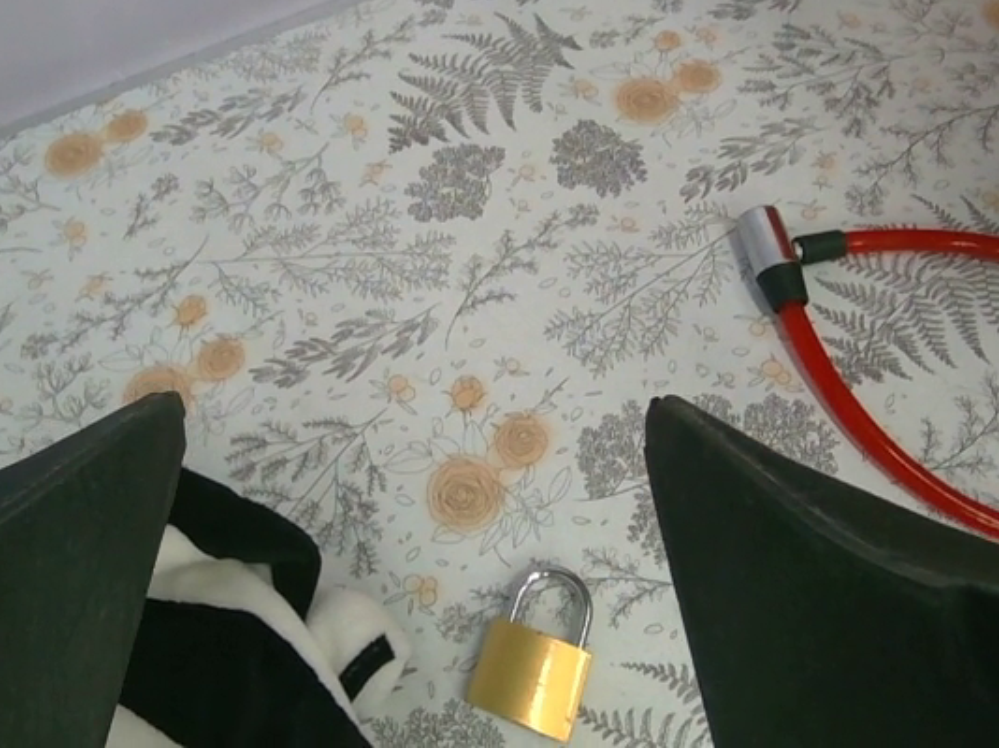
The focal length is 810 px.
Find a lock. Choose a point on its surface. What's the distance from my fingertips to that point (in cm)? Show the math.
Where the fingertips would meet: pixel (414, 409), depth ~ 14.9 cm
Lock: pixel (530, 677), depth ~ 35.3 cm
Forward = object depth - fingertip depth = 35.3 - 14.9 = 20.4 cm
Right of the fingertips ~ 4.8 cm
Down from the fingertips ~ 14.5 cm
Total distance = sqrt(forward**2 + right**2 + down**2) = sqrt(20.4**2 + 4.8**2 + 14.5**2) = 25.5 cm
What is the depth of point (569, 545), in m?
0.395
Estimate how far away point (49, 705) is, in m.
0.098
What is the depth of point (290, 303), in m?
0.475
